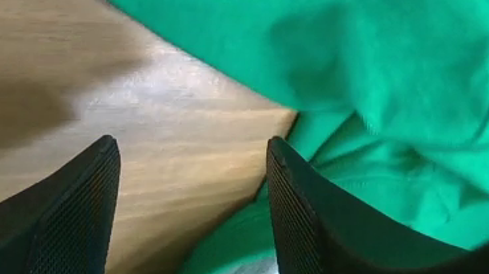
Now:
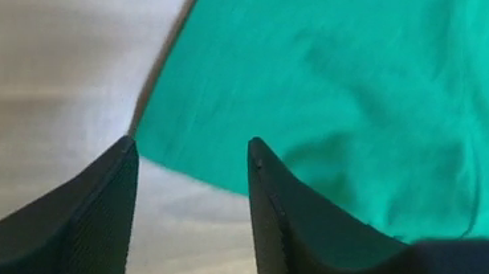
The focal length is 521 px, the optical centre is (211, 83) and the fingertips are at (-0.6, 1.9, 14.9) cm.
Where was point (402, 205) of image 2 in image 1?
[403, 103]
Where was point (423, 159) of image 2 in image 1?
[436, 52]
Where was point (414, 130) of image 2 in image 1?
[431, 14]
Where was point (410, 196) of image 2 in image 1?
[414, 93]
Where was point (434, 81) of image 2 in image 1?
out of view
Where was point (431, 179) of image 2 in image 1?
[441, 76]
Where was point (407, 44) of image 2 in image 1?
out of view
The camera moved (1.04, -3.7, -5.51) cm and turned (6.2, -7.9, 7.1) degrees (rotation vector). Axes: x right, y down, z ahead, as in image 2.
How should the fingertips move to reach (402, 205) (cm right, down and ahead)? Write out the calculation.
Match in image 1: (403, 103)
Lens distortion: small
Corrected for the turn = (403, 103) rotated by (-6.2, 7.9, -7.1) degrees = (496, 133)
Shift in x = 496 - 402 = 94 px
Pixels from centre = 496 - 211 = 285 px
Depth = (focal length · move right - pixels from centre · move ahead) / shift = (521 · 1.04 - 285 · (-5.51)) / 94 = (541.84 - (-1570.35)) / 94 = 2112.19 / 94 = 22.5 cm
Right of the camera = (x - centre x) · depth / focal length = (402 - 211) · 22.5 / 521 = 8.2 cm
Down from the camera = (y - centre y) · depth / focal length = (205 - 83) · 22.5 / 521 = 5.3 cm
From the fingertips = (right, down, depth) - fingertips = (8.2, 5.3, 22.5) - (-0.6, 1.9, 14.9) = (8.8, 3.4, 7.6) cm
Between the fingers? no
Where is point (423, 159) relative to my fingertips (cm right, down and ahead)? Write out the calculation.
Match in image 1: (436, 52)
Lens distortion: small
Corrected for the turn = (436, 52) rotated by (-6.2, 7.9, -7.1) degrees = (524, 74)
Shift in x = 524 - 423 = 101 px
Pixels from centre = 524 - 211 = 313 px
Depth = (focal length · move right - pixels from centre · move ahead) / shift = (521 · 1.04 - 313 · (-5.51)) / 101 = (541.84 - (-1724.63)) / 101 = 2266.47 / 101 = 22.4 cm
Right of the camera = (x - centre x) · depth / focal length = (423 - 211) · 22.4 / 521 = 9.1 cm
Down from the camera = (y - centre y) · depth / focal length = (159 - 83) · 22.4 / 521 = 3.3 cm
From the fingertips = (right, down, depth) - fingertips = (9.1, 3.3, 22.4) - (-0.6, 1.9, 14.9) = (9.7, 1.4, 7.5) cm
Between the fingers? no
